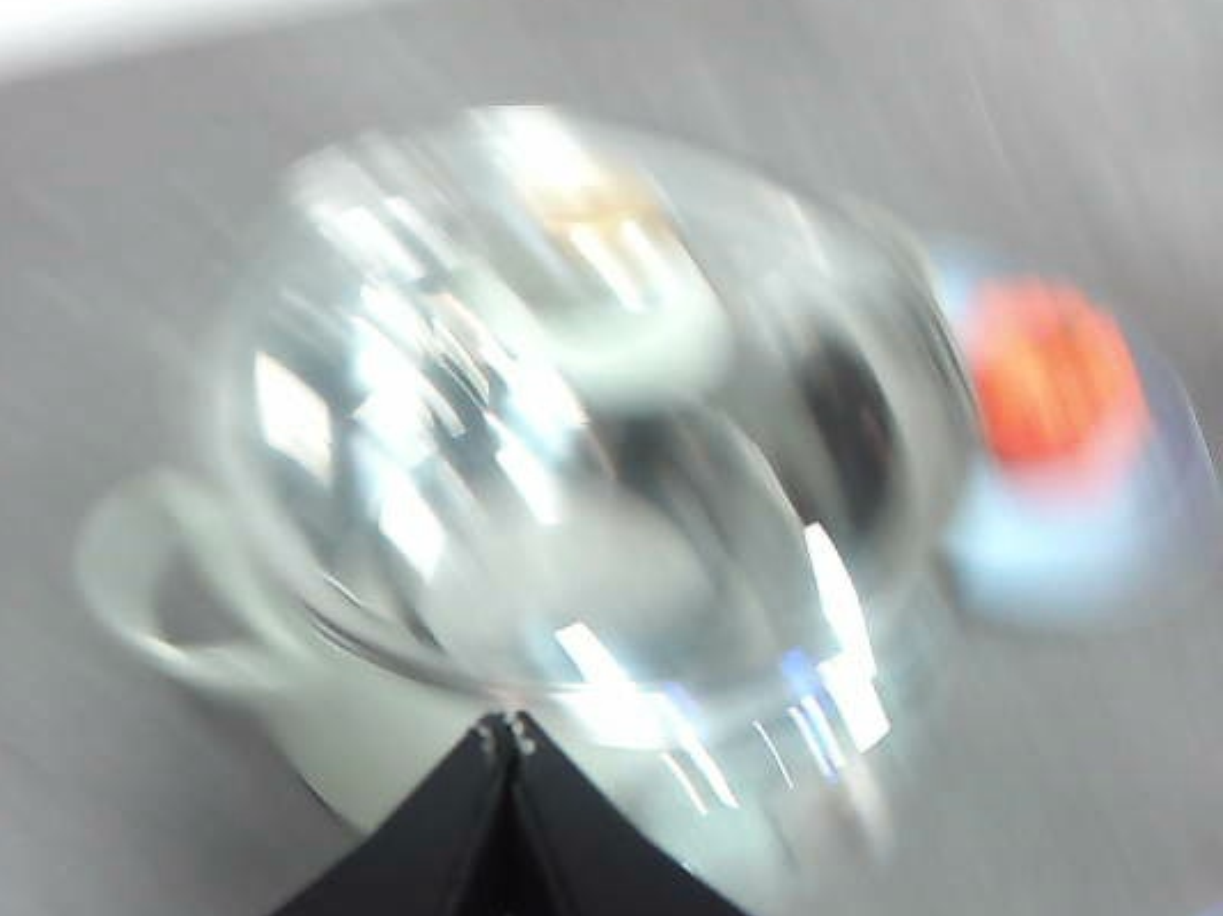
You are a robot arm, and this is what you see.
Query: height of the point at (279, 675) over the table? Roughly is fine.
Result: ~112 millimeters
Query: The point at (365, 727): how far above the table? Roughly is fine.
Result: ~102 millimeters
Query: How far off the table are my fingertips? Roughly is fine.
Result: ~242 millimeters
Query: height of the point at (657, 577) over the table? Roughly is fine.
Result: ~25 millimeters
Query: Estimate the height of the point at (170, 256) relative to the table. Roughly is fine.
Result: ~0 millimeters
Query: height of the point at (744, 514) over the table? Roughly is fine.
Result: ~44 millimeters
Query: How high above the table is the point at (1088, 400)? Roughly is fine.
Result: ~42 millimeters
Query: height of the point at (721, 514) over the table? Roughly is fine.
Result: ~40 millimeters
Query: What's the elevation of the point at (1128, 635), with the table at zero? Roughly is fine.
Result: ~0 millimeters
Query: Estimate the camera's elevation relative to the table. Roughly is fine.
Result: ~363 millimeters
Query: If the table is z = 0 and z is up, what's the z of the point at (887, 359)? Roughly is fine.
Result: ~124 millimeters
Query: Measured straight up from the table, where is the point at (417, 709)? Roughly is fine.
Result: ~122 millimeters
